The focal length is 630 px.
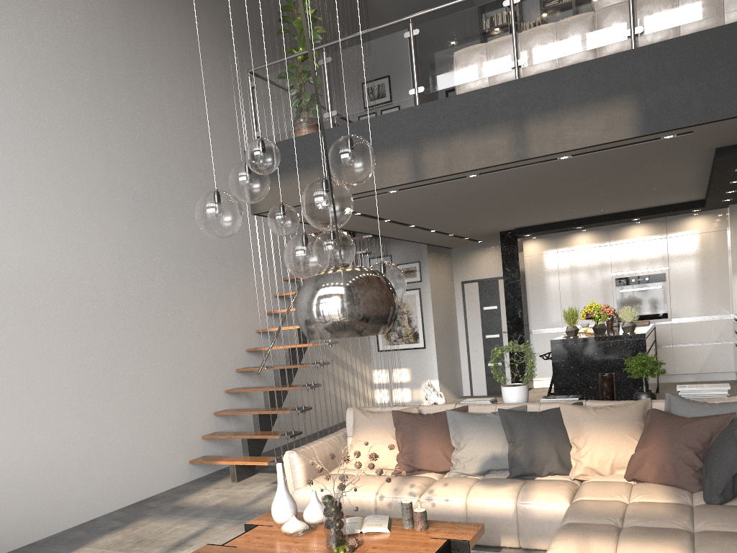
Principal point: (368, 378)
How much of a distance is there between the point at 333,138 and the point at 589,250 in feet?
16.6

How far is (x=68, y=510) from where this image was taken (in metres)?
5.47

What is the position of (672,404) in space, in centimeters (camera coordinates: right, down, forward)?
(198, 16, 411)

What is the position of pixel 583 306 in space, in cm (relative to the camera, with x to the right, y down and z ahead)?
(317, -107, 929)

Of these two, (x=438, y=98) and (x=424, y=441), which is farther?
(x=438, y=98)

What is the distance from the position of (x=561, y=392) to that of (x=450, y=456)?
240 centimetres

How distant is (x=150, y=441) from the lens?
6324 mm

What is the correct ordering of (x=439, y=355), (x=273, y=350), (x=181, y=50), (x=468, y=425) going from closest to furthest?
(x=468, y=425)
(x=181, y=50)
(x=273, y=350)
(x=439, y=355)

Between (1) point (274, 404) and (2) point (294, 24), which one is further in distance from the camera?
(1) point (274, 404)

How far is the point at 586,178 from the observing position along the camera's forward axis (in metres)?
5.89

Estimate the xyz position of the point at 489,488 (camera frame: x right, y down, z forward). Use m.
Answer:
(0.78, 0.71, 4.06)

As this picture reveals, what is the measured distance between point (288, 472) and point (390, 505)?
2.90 ft

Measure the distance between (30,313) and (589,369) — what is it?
518 cm

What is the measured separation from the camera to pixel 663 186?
6.73 metres

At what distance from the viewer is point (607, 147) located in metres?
4.72

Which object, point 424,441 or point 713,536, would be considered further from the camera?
point 424,441

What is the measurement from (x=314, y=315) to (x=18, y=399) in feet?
13.9

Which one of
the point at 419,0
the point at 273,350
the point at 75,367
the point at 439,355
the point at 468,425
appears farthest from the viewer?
the point at 439,355

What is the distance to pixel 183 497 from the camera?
242 inches

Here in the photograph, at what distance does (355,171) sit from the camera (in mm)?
3021

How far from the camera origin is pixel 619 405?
4.29 m

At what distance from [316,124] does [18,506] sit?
4281 mm

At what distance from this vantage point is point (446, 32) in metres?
5.07
